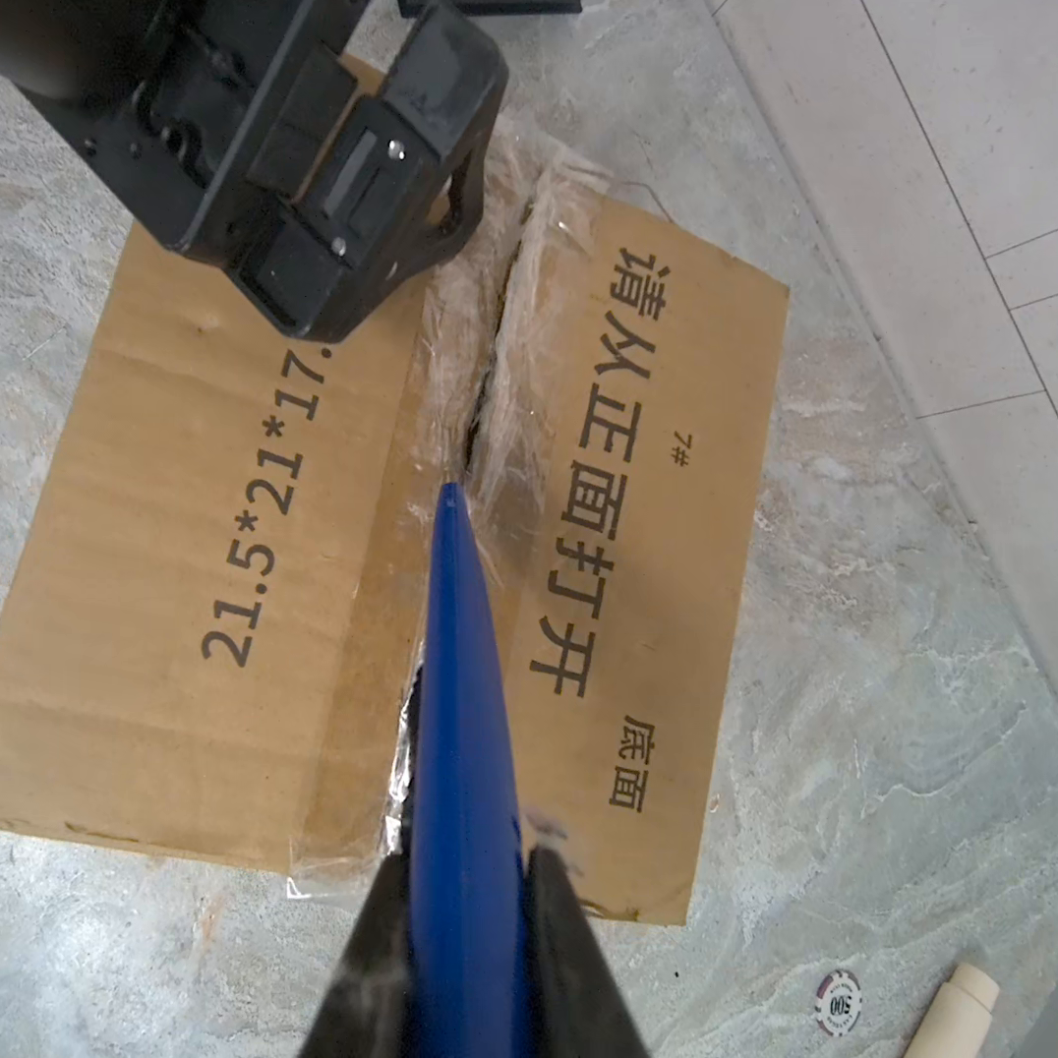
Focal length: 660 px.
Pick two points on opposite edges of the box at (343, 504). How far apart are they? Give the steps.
Actual span ≈ 21.1 cm
Opposite edges: (55, 457), (742, 571)
Span in the image = √((742 − 55)² + (571 − 457)²) = 696 px
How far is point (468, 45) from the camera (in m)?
0.13
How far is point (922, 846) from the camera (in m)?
0.50
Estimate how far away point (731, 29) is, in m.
0.49
